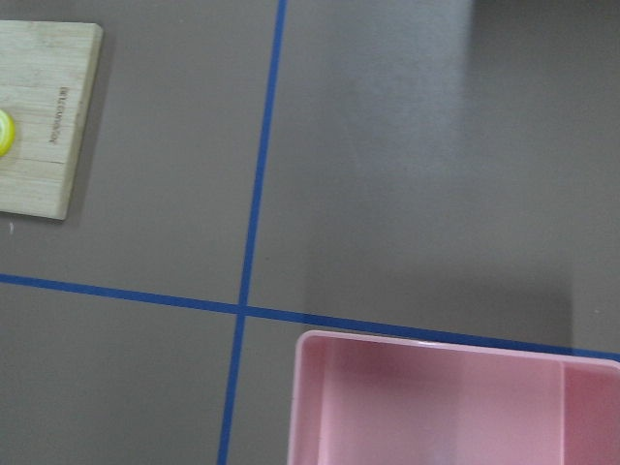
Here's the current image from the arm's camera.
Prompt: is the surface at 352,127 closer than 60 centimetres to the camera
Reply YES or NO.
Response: YES

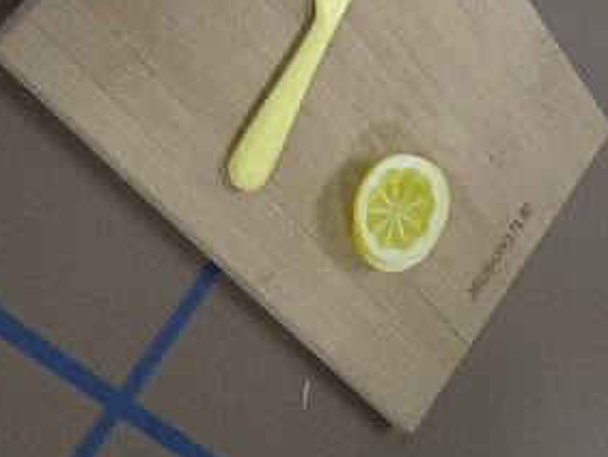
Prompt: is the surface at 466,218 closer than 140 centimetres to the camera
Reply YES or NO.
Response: YES

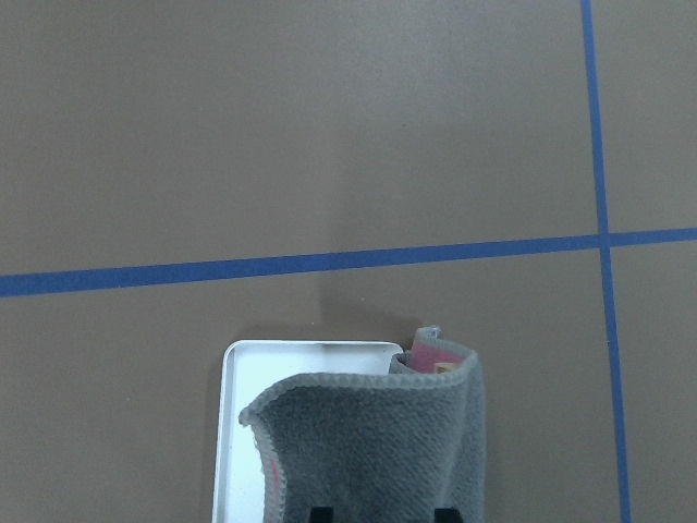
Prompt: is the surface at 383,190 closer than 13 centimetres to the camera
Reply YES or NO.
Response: NO

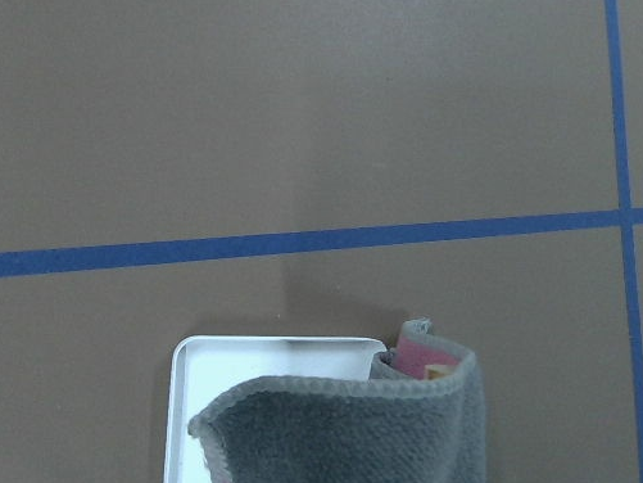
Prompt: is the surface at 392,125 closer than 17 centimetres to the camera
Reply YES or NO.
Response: NO

